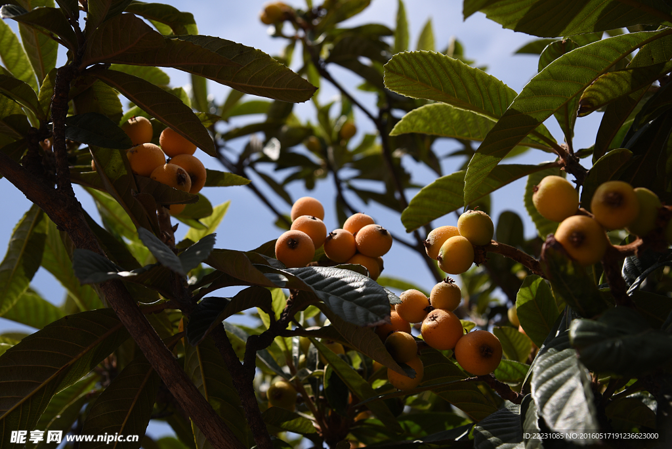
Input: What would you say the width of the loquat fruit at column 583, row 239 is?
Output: 3.6 centimetres wide.
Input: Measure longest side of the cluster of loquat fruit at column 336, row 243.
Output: close to 10.4 centimetres
